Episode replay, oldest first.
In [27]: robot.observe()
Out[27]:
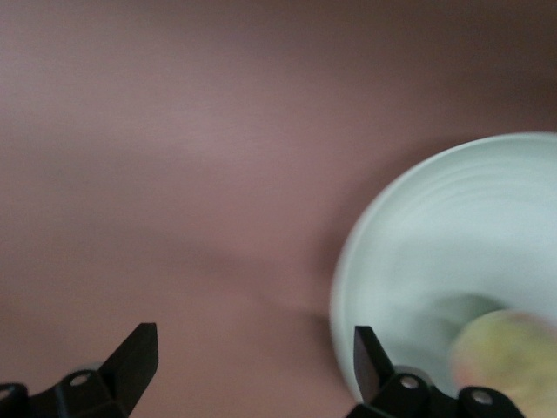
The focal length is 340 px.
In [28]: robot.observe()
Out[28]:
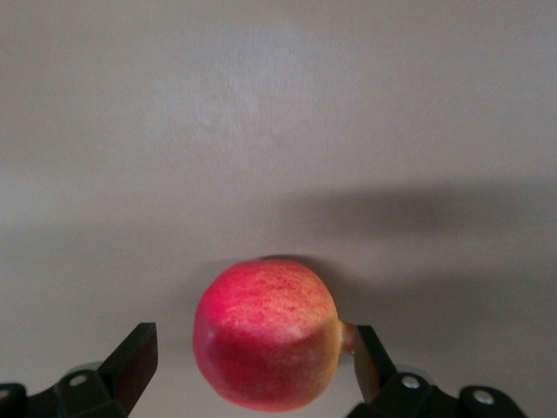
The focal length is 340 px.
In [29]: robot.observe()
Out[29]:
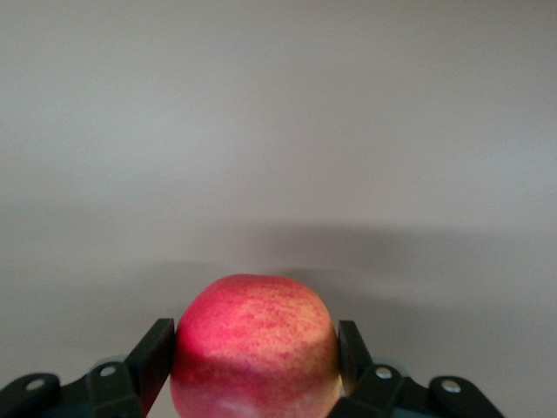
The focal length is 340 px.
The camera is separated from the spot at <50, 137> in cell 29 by 227 mm.
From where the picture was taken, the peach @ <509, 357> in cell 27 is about 203 mm away.
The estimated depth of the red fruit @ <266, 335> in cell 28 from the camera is 155 mm.
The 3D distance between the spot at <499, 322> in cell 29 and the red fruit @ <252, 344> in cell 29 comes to 194 mm.
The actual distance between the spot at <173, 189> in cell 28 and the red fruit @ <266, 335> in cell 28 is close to 114 mm.
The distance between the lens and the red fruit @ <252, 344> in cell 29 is 128 mm.
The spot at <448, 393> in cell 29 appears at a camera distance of 97 mm.
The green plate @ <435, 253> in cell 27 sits 235 mm from the camera.
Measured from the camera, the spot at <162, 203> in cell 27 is 269 mm away.
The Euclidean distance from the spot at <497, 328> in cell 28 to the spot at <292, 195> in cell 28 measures 146 mm.
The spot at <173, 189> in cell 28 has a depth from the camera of 218 mm.
